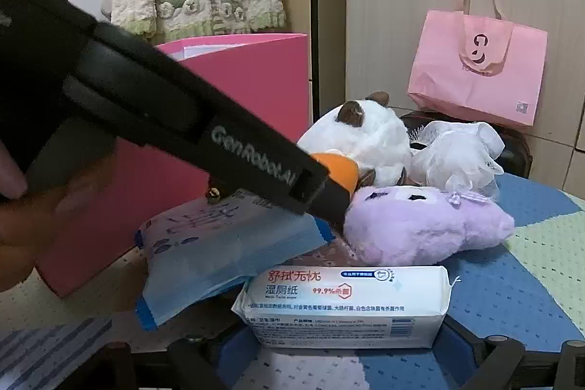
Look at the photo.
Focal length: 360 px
In terms of distance to the camera, which is greater: the blue wipes pack near column 201, row 249 or the pink tote bag near column 476, row 67? Tell me briefly.
The pink tote bag.
How long do you think the box near column 292, row 305 is? No need to be exact. Tell me briefly.
It measures roughly 8 centimetres.
